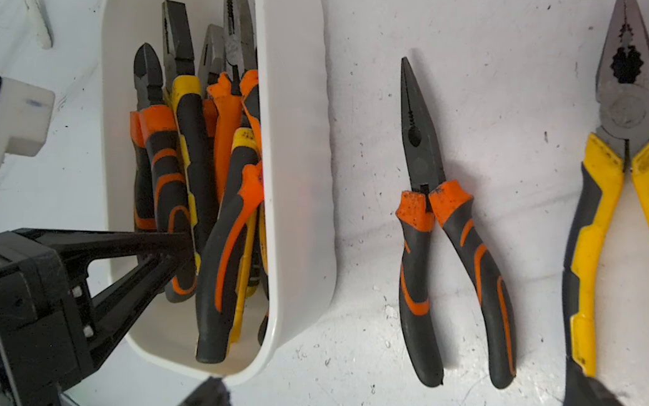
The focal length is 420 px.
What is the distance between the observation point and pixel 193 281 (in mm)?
288

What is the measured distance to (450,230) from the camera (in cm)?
20.3

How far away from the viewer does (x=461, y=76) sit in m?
0.208

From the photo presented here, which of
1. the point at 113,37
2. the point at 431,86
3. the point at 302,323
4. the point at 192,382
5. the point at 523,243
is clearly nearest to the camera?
the point at 523,243

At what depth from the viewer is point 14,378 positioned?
0.209 m

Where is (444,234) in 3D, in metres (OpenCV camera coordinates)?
(0.066, 0.016, 0.222)

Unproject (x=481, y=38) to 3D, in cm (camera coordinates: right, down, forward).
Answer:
(8.1, -7.9, 19.9)

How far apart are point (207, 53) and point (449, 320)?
0.230m

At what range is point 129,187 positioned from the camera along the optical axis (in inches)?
12.53

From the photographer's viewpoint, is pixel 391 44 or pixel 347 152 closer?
pixel 391 44

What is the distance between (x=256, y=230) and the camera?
259 millimetres

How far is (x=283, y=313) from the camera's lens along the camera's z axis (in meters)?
0.221

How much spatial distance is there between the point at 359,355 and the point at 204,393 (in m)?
0.187

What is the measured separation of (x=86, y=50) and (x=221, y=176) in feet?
0.973

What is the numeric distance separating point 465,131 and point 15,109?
8.44 inches

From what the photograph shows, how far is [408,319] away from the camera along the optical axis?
0.724 feet

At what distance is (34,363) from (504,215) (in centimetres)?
21.9

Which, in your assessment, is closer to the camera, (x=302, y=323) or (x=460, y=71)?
(x=460, y=71)

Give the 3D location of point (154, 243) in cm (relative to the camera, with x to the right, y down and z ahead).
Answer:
(-9.2, 1.9, 26.1)

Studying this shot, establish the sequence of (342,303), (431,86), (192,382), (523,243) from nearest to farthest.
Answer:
(523,243), (431,86), (342,303), (192,382)

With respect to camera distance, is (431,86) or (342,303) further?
(342,303)

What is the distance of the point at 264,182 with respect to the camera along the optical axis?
21.4 centimetres

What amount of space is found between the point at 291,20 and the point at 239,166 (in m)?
0.084
